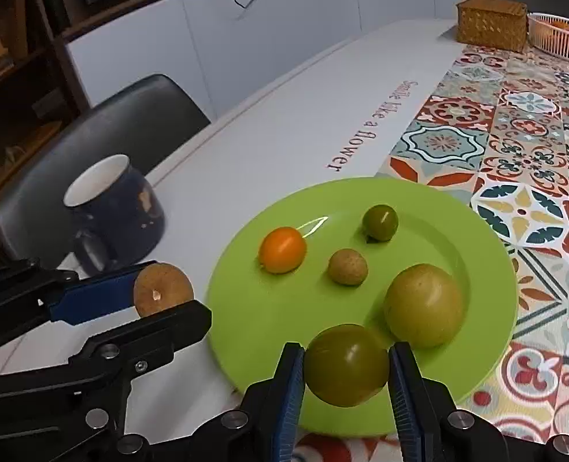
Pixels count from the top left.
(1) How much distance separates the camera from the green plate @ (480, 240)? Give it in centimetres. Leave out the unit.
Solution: 23.3
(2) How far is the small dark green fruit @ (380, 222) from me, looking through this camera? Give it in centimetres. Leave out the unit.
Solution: 26.1
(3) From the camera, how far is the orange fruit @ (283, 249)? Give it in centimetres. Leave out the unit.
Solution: 25.9
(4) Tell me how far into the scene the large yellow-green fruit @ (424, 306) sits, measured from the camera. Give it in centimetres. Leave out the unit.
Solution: 18.1
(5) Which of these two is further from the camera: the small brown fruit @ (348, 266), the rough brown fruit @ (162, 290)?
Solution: small brown fruit
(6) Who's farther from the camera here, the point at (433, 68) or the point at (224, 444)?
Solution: point at (433, 68)
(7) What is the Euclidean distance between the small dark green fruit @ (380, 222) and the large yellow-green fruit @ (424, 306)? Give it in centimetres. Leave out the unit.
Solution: 9.2
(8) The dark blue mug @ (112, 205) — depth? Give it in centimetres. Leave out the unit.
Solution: 29.3
